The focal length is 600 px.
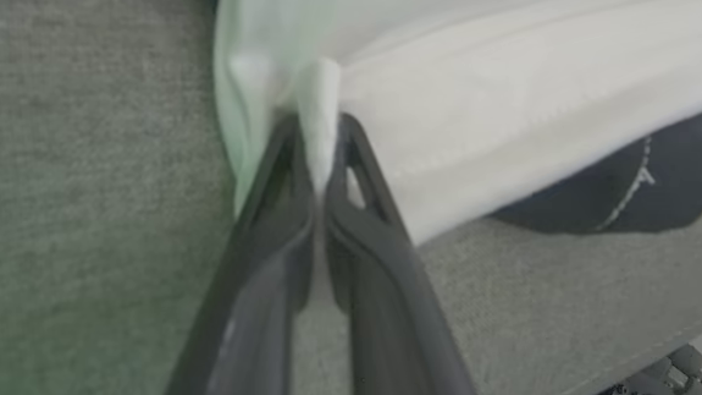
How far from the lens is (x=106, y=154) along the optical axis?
10.0cm

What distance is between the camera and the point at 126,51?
9.9cm

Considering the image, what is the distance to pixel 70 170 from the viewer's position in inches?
3.81

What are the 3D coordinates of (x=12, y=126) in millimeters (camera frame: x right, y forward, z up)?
(-54, 91, 11)

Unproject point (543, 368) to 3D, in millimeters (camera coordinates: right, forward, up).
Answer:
(53, 185, -47)

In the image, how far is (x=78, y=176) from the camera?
0.10m

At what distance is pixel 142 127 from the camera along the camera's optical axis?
10.2 centimetres

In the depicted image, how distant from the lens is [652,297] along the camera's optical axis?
0.21 metres

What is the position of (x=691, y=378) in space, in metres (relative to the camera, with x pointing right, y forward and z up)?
(0.244, 0.480, -0.128)

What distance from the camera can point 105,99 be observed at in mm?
99

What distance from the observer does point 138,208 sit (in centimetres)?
10.3

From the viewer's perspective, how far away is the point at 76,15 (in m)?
0.10
